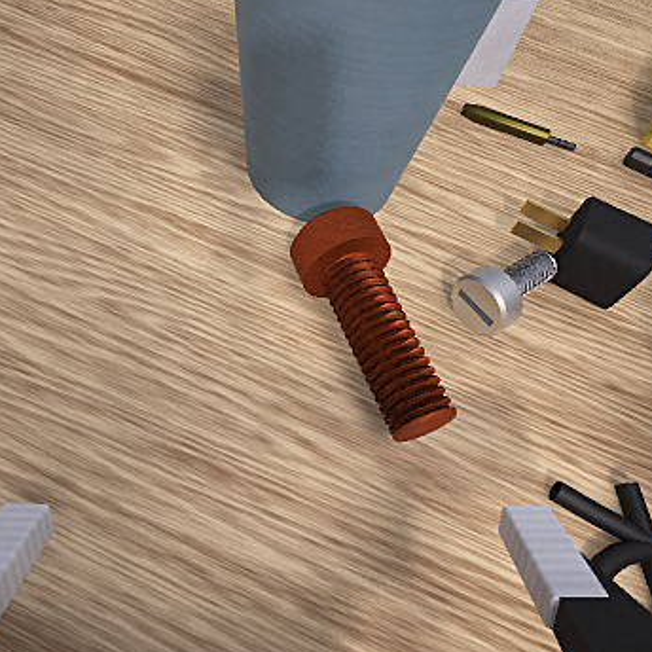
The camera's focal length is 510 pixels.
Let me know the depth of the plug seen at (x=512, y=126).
~244 mm

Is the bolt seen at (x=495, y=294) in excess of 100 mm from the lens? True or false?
True

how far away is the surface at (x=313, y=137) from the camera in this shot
~159 mm

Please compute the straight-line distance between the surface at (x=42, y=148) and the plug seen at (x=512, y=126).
~203 mm

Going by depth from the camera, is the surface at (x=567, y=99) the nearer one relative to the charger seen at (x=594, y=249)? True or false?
False

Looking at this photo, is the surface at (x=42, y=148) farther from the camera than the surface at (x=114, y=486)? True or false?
True

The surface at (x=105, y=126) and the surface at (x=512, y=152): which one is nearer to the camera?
The surface at (x=105, y=126)

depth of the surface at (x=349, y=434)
~155 mm

